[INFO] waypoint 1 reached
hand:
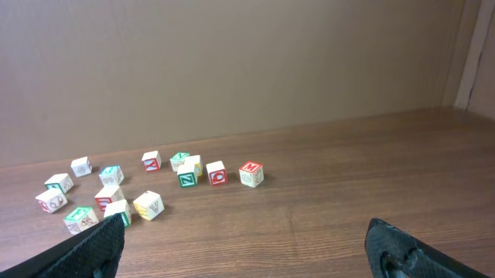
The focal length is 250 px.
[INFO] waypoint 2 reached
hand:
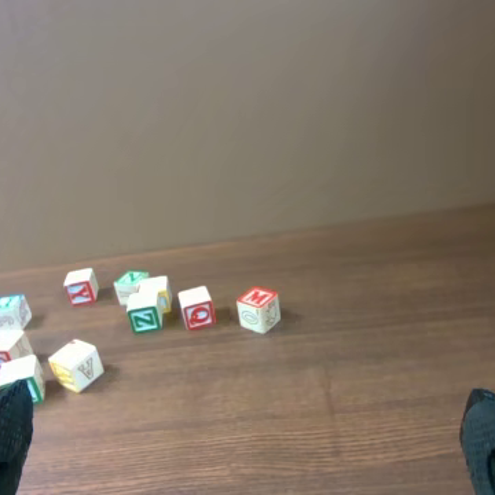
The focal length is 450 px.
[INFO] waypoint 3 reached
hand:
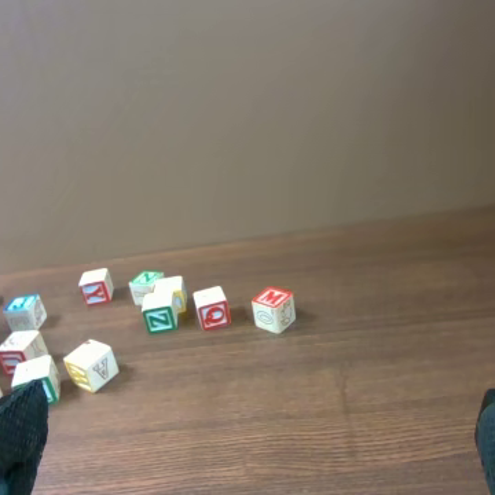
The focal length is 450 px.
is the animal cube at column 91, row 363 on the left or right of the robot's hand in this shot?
left
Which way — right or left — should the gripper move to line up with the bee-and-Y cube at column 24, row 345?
left
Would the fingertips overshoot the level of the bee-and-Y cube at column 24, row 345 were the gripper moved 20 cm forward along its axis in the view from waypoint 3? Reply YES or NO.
NO.
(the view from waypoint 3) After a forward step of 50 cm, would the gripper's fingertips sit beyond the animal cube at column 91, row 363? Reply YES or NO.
YES.
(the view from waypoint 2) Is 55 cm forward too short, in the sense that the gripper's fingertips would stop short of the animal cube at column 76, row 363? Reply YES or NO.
NO.
